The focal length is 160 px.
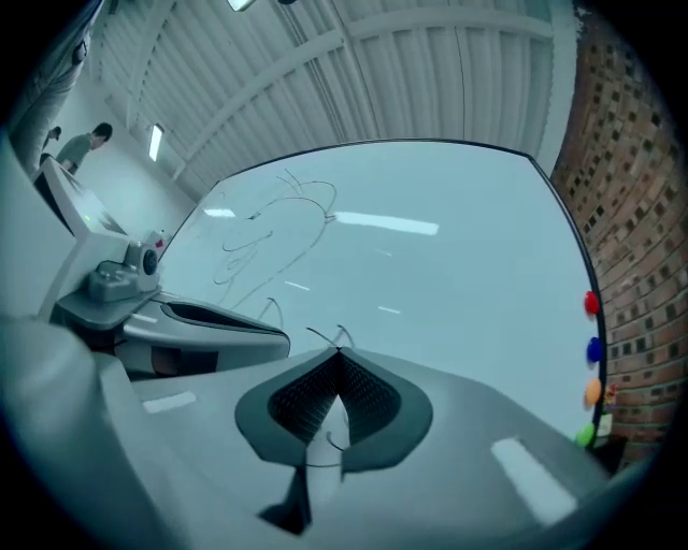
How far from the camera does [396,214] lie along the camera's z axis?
0.688 feet

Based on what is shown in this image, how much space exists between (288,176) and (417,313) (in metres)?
0.41

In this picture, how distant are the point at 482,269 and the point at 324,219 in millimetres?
220

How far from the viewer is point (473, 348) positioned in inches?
4.51

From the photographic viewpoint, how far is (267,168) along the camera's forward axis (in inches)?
18.24

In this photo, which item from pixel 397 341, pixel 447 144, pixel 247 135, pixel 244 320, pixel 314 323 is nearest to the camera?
pixel 244 320

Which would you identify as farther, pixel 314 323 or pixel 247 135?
pixel 247 135

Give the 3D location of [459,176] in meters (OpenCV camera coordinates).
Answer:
(0.194, -0.158, 0.214)

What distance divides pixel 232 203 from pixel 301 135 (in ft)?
5.03

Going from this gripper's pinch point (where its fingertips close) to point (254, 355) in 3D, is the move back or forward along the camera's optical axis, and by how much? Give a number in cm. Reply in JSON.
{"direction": "back", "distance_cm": 2.3}

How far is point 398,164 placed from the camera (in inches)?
10.52

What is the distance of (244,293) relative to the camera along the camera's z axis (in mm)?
220

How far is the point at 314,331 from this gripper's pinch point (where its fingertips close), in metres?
0.07

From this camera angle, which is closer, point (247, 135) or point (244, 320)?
point (244, 320)

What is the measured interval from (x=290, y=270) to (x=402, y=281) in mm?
143

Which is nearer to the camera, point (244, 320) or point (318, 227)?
point (244, 320)

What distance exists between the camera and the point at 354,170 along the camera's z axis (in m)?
0.29

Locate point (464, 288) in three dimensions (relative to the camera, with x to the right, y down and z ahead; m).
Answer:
(0.123, 0.017, 0.141)

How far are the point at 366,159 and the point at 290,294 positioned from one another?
31.3 centimetres

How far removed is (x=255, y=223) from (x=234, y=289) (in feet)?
0.47

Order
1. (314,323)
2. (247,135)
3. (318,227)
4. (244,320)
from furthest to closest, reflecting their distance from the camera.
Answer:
(247,135)
(318,227)
(314,323)
(244,320)

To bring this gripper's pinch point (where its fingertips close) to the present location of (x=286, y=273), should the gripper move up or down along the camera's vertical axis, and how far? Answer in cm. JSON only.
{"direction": "up", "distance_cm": 5.0}

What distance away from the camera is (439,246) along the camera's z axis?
0.559ft

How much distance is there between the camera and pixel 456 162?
0.23m

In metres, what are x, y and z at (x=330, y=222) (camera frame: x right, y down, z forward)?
(-0.019, -0.073, 0.236)

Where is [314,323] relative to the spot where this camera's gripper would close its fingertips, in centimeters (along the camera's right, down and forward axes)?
(-2.4, 0.4, 6.3)

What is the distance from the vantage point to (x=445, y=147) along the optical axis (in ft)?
0.87
